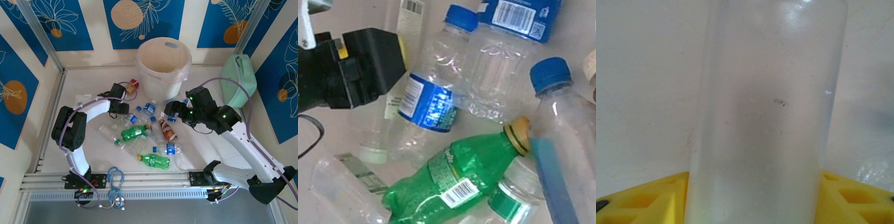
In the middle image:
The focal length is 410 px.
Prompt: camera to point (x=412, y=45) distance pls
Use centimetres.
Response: About 42.5 centimetres.

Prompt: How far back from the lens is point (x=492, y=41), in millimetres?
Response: 333 millimetres or so.

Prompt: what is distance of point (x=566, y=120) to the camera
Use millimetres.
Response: Point (x=566, y=120) sits about 307 millimetres away.

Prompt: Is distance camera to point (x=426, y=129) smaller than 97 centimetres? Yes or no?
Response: yes

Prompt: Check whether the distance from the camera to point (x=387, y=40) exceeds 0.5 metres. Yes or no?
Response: no

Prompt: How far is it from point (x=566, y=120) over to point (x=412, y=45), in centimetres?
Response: Just about 18.7 centimetres.

